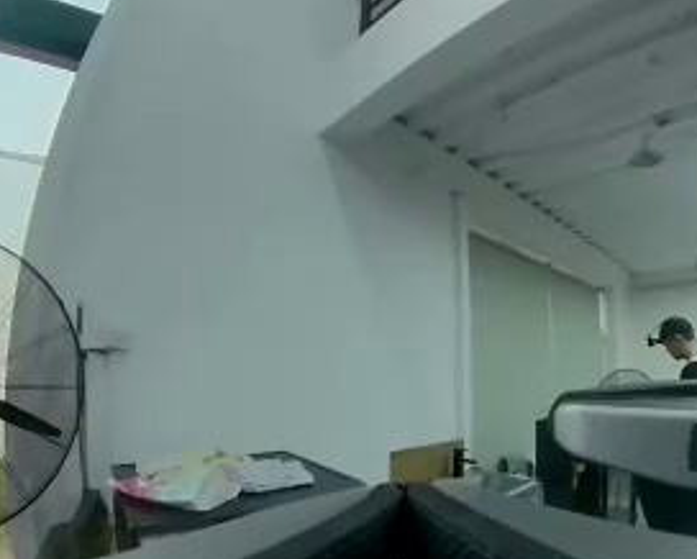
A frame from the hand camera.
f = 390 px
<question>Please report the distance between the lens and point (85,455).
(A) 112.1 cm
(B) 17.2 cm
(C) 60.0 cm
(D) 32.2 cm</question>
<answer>A</answer>
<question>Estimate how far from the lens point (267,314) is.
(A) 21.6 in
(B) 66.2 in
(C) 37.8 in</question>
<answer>B</answer>
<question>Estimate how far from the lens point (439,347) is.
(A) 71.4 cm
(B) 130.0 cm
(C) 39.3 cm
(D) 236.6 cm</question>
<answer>D</answer>
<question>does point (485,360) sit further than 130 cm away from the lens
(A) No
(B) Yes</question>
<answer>B</answer>
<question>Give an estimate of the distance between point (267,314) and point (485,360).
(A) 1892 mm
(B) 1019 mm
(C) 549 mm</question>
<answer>A</answer>
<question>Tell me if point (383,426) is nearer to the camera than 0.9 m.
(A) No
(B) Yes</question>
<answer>A</answer>
